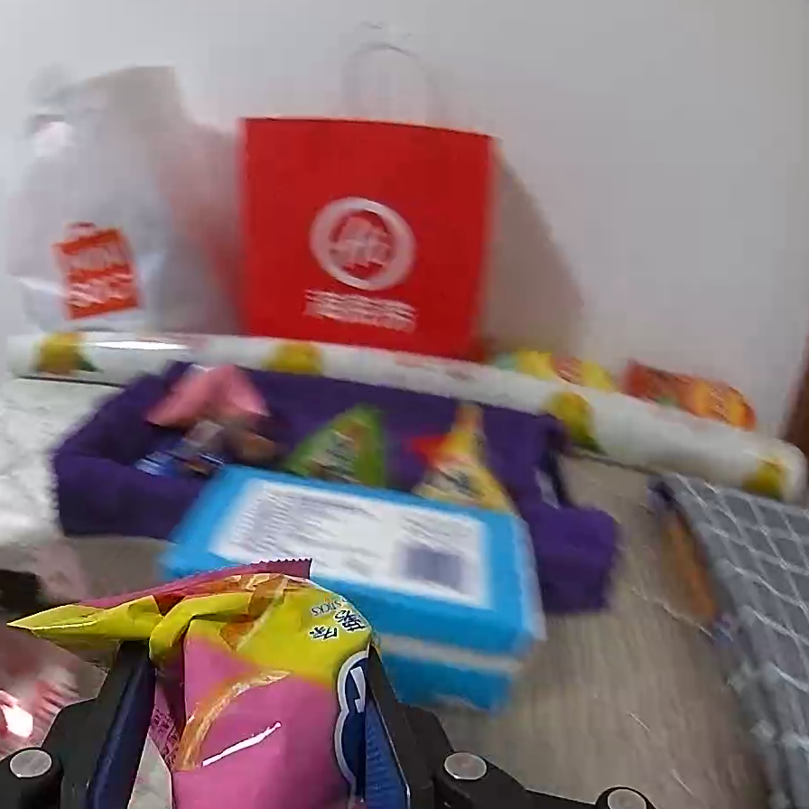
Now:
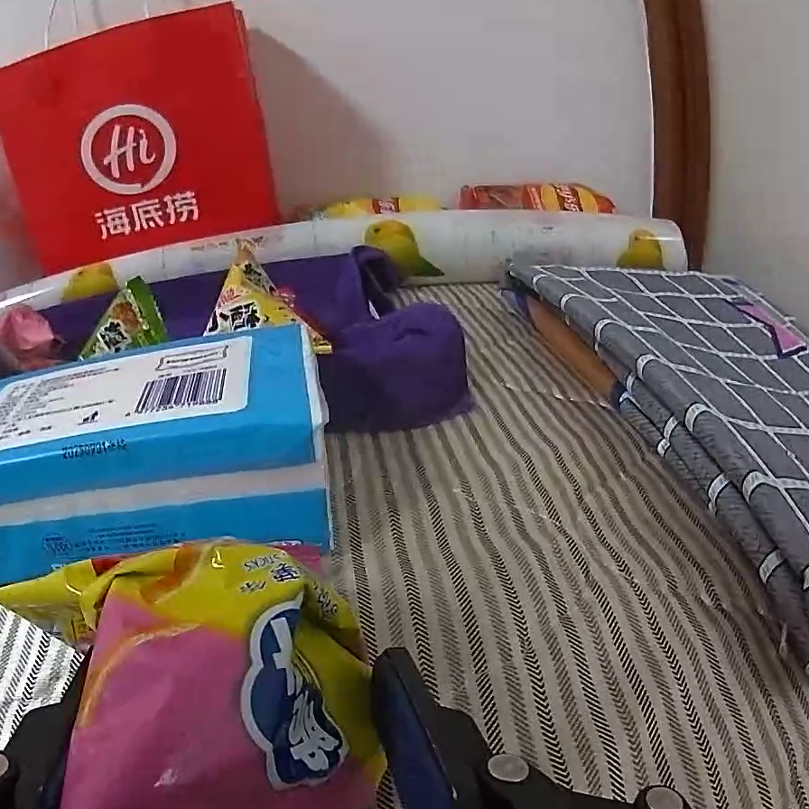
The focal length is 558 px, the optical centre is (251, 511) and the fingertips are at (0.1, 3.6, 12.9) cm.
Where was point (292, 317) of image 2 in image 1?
[501, 497]
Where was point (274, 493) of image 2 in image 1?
[474, 667]
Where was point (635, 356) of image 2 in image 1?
[739, 602]
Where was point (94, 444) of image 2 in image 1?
[359, 594]
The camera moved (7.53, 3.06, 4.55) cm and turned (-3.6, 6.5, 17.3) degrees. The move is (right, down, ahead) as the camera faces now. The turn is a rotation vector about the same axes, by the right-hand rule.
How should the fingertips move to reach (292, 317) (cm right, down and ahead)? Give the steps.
In image 1: (501, 497)
Lens distortion: too large to triangulate
Depth by eye ≈ 25.6 cm
Right of the camera ≈ 2.0 cm
Down from the camera ≈ -9.3 cm
From the fingertips = (right, down, depth) - fingertips = (2.0, -9.3, 25.6) - (0.1, 3.6, 12.9) = (1.9, -12.9, 12.7) cm
Between the fingers? no
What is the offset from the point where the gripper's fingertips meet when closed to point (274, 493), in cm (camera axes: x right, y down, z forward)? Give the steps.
In image 1: (474, 667)
Lens distortion: too large to triangulate
Depth by eye ≈ 17.9 cm
Right of the camera = (x - centre x) · depth / focal length = (274 - 251) · 17.9 / 558 = 0.7 cm
Down from the camera = (y - centre y) · depth / focal length = (493 - 511) · 17.9 / 558 = -0.6 cm
From the fingertips = (right, down, depth) - fingertips = (0.7, -0.6, 17.9) - (0.1, 3.6, 12.9) = (0.6, -4.2, 5.0) cm
Between the fingers? no
